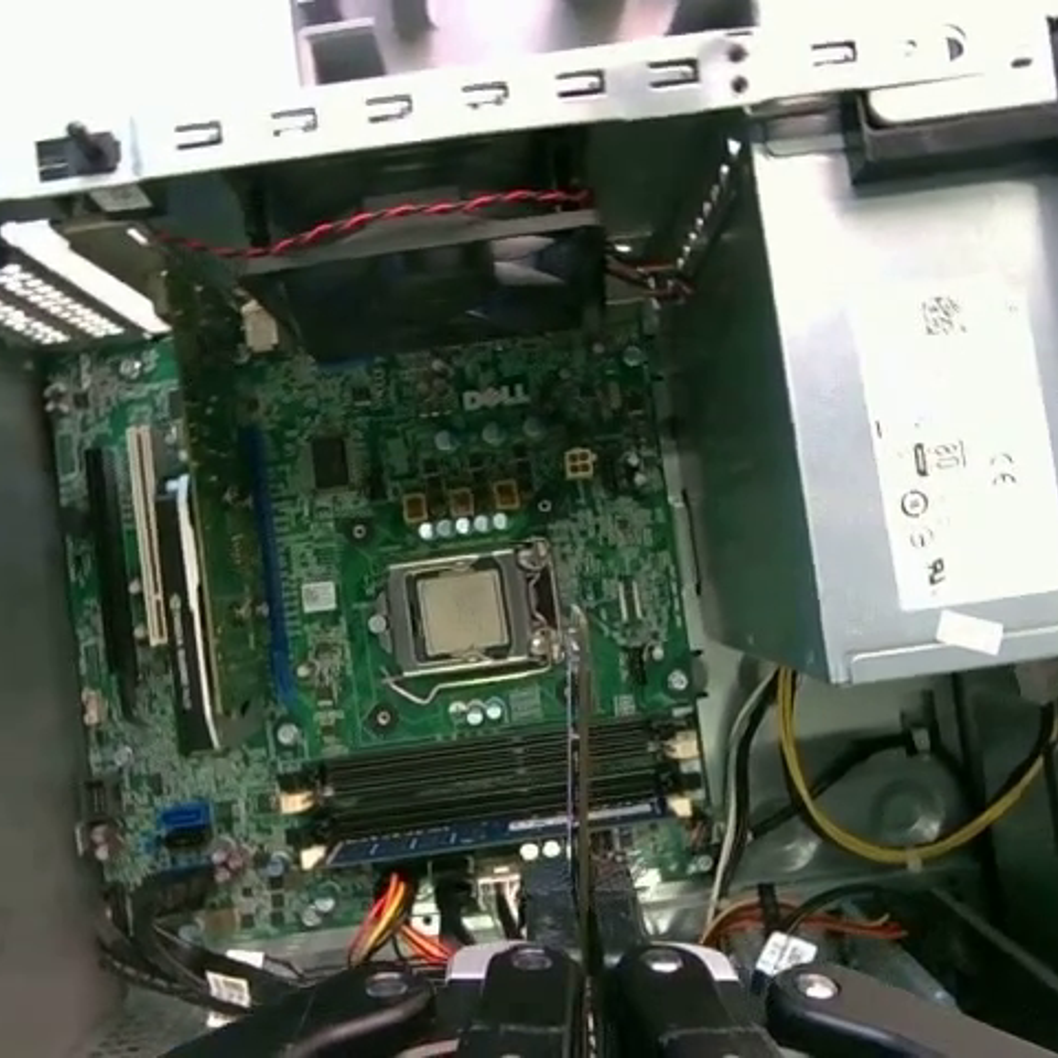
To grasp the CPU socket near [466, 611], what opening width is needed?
4.5 cm
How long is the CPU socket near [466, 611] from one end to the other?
6.6 cm
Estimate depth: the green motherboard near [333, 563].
35.0 cm
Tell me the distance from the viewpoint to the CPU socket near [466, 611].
34.4 cm
